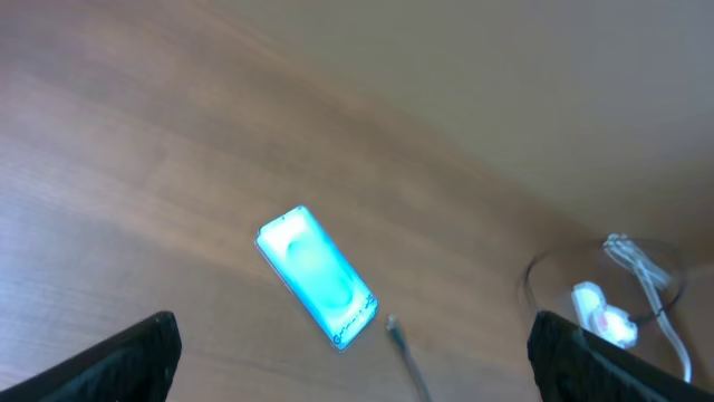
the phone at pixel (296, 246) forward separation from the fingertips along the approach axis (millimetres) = 250
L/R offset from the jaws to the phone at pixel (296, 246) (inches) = 2.5 left
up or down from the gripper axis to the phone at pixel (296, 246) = down
